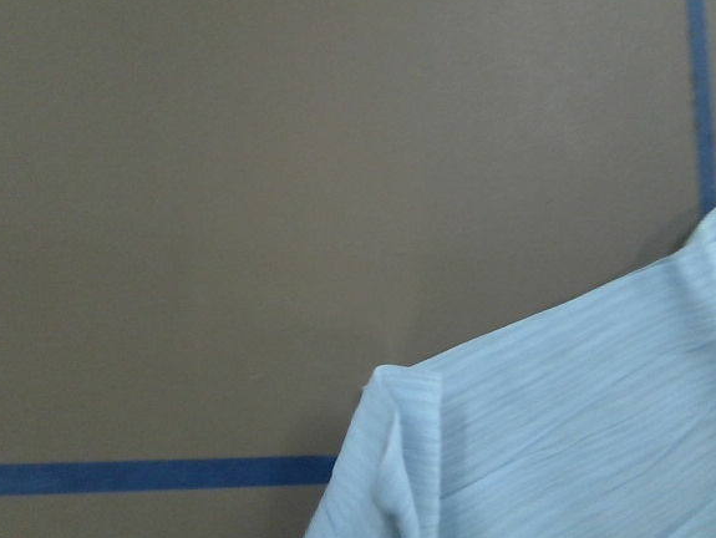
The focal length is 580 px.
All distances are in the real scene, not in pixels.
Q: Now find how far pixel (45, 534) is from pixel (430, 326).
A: About 5.9 inches.
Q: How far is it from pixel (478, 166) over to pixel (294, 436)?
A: About 5.1 inches.
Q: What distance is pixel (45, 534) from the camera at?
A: About 7.5 inches.
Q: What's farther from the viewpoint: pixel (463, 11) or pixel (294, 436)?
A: Pixel (463, 11).
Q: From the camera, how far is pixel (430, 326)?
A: About 8.9 inches.
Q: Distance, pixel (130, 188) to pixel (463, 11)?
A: About 6.2 inches.
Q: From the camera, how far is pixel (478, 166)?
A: About 9.5 inches.
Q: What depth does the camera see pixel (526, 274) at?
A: About 9.4 inches.
